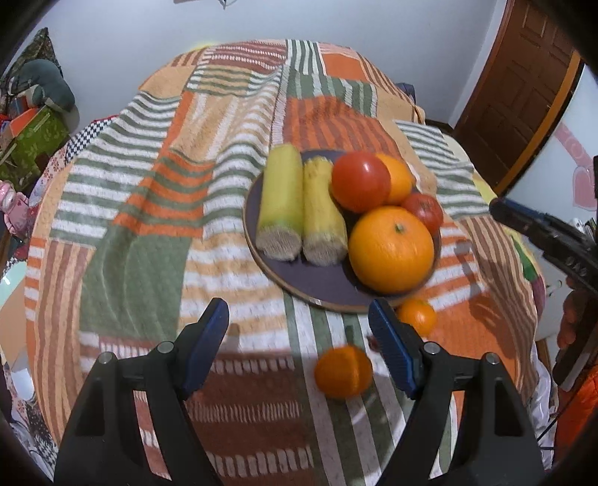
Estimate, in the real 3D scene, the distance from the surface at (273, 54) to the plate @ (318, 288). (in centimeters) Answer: About 57.7 cm.
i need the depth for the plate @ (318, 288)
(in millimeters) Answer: About 173 mm.
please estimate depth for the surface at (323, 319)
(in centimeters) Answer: About 16.6 cm.
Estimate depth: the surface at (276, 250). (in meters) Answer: About 0.176 m.
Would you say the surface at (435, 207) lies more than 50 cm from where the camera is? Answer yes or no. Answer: No.
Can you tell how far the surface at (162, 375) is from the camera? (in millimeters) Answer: About 54 mm.
